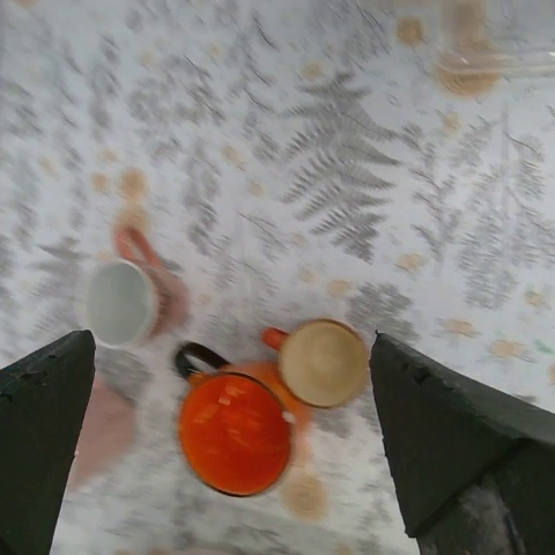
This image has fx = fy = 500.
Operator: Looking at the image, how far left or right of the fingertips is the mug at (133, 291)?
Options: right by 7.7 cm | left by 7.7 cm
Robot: left by 7.7 cm
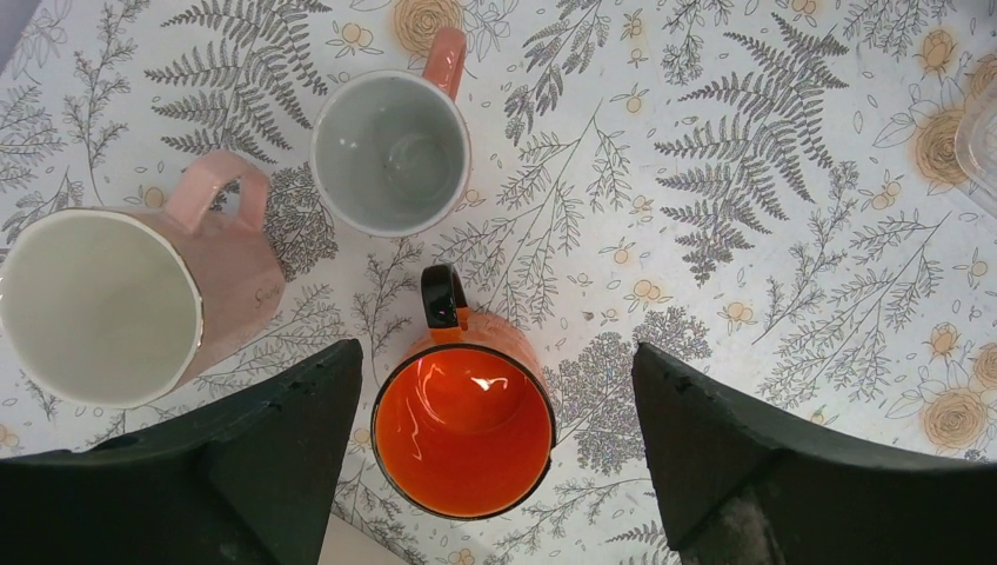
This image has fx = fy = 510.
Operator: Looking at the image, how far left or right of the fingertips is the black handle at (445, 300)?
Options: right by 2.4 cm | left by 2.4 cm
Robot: left by 2.4 cm
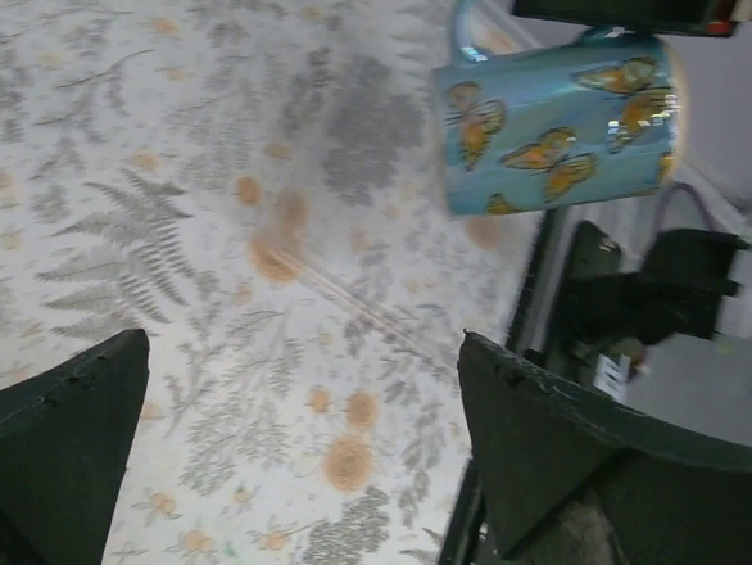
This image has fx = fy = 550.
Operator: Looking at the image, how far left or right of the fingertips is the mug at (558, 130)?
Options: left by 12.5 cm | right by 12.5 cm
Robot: right by 12.5 cm
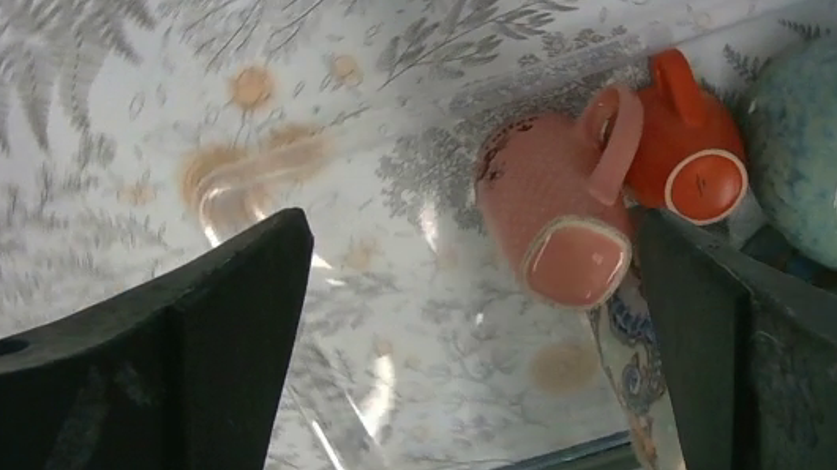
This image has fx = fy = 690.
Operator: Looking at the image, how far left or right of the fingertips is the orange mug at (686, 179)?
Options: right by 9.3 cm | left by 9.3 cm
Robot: right by 9.3 cm
